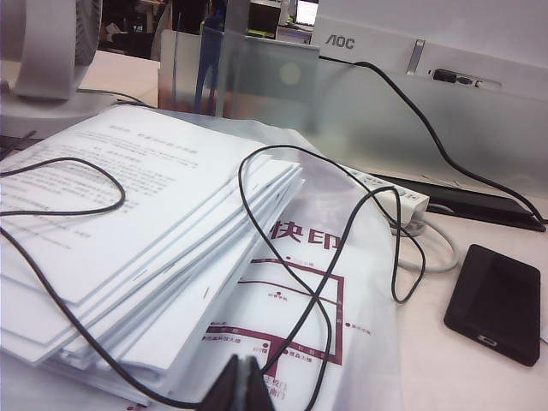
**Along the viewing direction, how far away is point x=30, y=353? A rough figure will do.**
Point x=30, y=353 sits about 18 centimetres away.

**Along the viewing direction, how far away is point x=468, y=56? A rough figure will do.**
Point x=468, y=56 sits about 76 centimetres away.

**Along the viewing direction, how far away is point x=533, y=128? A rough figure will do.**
Point x=533, y=128 sits about 66 centimetres away.

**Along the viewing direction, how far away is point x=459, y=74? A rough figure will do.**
Point x=459, y=74 sits about 77 centimetres away.

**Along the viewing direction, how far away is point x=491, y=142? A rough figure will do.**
Point x=491, y=142 sits about 68 centimetres away.

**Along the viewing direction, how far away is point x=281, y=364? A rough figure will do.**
Point x=281, y=364 sits about 26 centimetres away.

